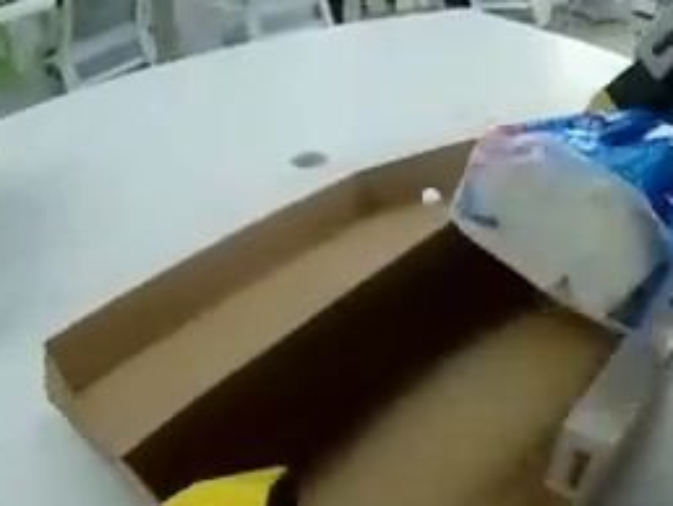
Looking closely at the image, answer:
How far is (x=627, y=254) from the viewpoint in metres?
0.171

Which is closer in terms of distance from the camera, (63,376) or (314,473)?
(314,473)

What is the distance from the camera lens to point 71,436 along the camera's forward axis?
1.090 feet

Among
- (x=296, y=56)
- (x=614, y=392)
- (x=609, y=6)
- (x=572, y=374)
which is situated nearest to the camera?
(x=614, y=392)

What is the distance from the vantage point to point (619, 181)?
0.165m

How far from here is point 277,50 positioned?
101.1 cm

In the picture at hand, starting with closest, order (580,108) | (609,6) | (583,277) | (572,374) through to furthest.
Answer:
(583,277)
(572,374)
(580,108)
(609,6)

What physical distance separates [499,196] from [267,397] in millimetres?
150

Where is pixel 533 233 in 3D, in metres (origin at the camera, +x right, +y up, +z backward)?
(0.073, 0.007, -0.197)

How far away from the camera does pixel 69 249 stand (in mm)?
517

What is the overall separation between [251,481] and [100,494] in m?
0.250

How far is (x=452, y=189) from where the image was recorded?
401 millimetres

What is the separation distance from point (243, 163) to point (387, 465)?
416 millimetres

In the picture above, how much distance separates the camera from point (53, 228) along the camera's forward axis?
1.819 ft

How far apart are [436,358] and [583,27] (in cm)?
455.7

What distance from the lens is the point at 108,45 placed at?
225.8 cm

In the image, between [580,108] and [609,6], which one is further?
[609,6]

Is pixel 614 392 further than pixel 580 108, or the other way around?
pixel 580 108

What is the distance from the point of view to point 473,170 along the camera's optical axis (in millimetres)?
209

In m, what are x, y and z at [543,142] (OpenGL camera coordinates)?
(0.074, 0.041, -0.187)

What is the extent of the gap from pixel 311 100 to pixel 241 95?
0.122 meters

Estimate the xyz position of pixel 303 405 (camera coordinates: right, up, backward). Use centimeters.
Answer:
(-2.0, -8.0, -29.0)

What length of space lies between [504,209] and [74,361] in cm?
28.9
